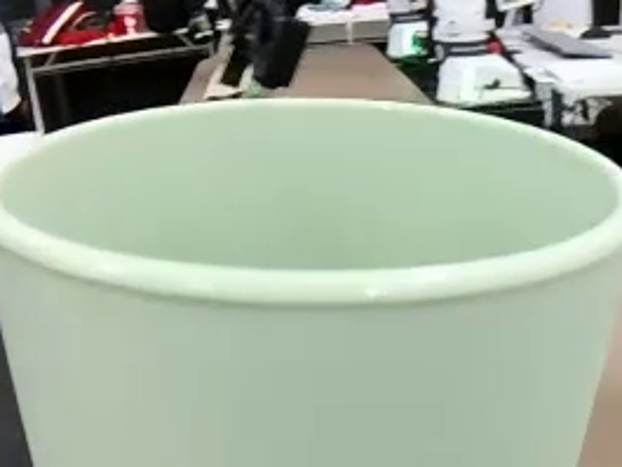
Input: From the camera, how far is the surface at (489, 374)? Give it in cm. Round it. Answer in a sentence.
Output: From where the picture was taken, the surface at (489, 374) is about 8 cm away.
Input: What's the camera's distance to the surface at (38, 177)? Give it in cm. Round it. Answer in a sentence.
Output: The surface at (38, 177) lies at roughly 11 cm from the camera.
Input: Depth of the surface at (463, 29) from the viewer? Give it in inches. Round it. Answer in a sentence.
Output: Seen from the camera, the surface at (463, 29) lies at a depth of 75 in.
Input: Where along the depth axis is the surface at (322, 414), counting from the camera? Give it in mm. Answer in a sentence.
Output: From the lens, the surface at (322, 414) is about 73 mm away.
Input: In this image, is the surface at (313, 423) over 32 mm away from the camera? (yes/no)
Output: Yes
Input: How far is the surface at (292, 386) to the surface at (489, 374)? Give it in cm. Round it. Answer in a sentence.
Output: The distance separating the surface at (292, 386) and the surface at (489, 374) is roughly 2 cm.
